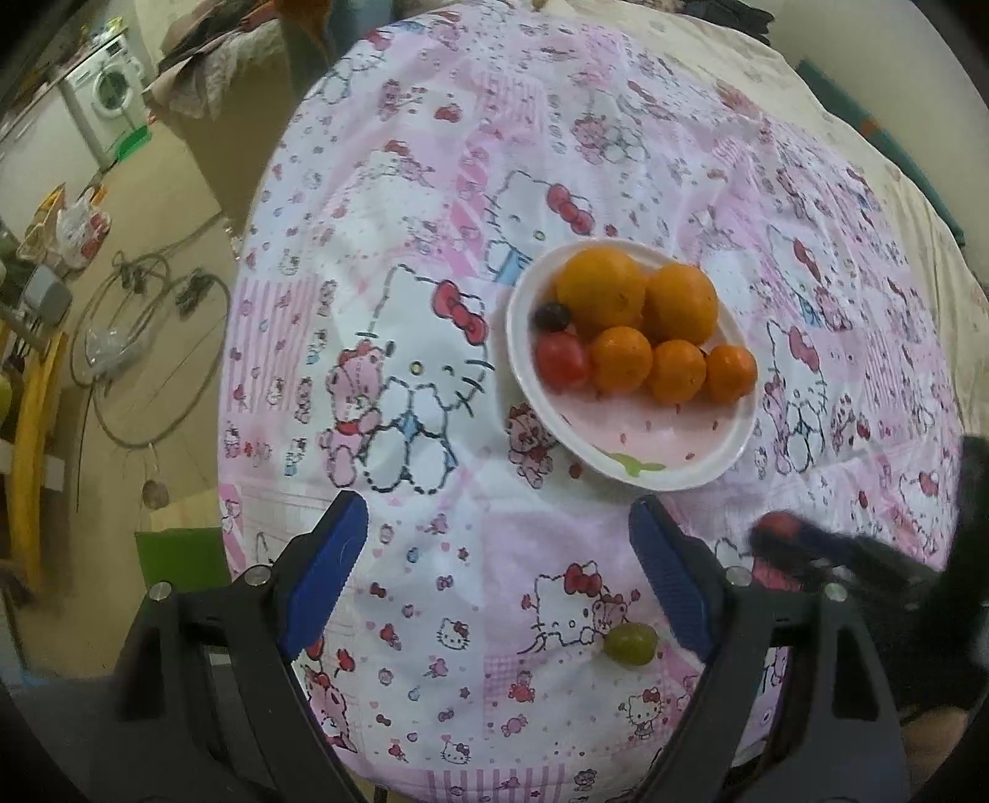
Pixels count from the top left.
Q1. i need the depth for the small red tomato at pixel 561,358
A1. Its depth is about 9.0 inches.

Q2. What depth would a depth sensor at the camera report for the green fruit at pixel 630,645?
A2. Maybe 6.8 inches.

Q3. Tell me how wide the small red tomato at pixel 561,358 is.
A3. About 1.3 inches across.

